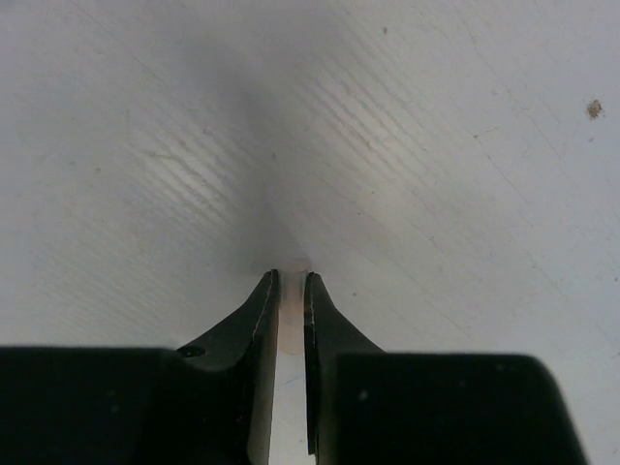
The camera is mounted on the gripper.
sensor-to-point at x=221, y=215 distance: 5.6 inches.
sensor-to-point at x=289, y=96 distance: 5.0 inches.
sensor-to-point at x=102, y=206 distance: 5.4 inches.
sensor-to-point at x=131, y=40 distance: 4.6 inches.
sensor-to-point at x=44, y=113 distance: 4.9 inches.
